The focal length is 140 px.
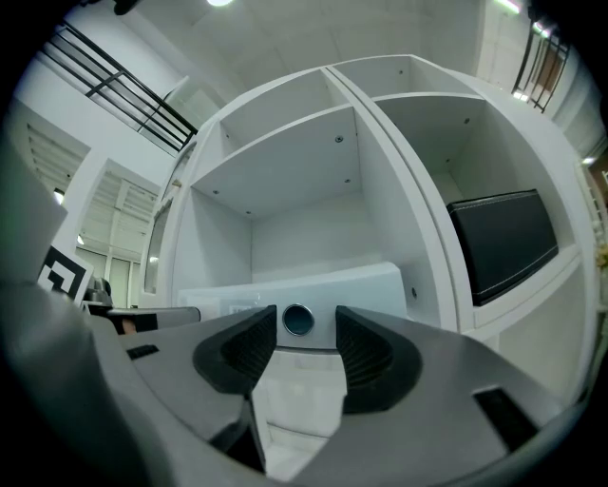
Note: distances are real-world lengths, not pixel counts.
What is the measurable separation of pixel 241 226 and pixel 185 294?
0.300 metres

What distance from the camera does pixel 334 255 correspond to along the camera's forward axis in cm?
36.7

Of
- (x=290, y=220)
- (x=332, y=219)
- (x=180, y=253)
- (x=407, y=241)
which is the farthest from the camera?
(x=290, y=220)

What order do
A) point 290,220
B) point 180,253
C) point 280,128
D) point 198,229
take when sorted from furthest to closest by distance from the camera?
1. point 290,220
2. point 198,229
3. point 180,253
4. point 280,128

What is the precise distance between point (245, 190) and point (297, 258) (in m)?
0.230

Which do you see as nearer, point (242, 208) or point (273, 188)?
point (273, 188)

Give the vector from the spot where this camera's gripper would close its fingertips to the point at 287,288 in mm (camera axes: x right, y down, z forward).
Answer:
(-11, -8, 20)

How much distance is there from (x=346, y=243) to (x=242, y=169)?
30.2 cm

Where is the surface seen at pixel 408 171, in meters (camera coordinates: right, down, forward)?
(0.101, -0.067, 0.116)

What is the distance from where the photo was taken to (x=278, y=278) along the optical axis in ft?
1.334

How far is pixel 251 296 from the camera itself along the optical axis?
135 millimetres

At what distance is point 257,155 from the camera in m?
0.250

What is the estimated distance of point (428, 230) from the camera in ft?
0.323

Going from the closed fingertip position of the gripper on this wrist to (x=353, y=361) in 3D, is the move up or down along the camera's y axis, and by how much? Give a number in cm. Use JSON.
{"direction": "down", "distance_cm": 3.5}

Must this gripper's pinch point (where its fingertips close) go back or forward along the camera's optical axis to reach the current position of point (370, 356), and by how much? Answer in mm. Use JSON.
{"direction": "back", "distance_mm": 42}

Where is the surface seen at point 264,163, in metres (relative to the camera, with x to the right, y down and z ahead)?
(-0.087, -0.158, 0.270)

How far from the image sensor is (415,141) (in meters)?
0.223

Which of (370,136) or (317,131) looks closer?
(370,136)

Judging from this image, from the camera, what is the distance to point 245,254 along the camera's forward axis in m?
0.439

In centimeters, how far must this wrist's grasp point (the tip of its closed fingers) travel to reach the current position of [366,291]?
5.8

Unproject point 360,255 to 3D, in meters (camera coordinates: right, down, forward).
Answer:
(0.134, 0.040, 0.344)

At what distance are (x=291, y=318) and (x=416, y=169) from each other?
7.37 inches

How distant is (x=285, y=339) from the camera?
4.84 inches

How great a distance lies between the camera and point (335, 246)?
371mm

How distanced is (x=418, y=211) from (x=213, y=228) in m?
0.416

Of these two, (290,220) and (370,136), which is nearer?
(370,136)

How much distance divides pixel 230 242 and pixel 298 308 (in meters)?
0.350
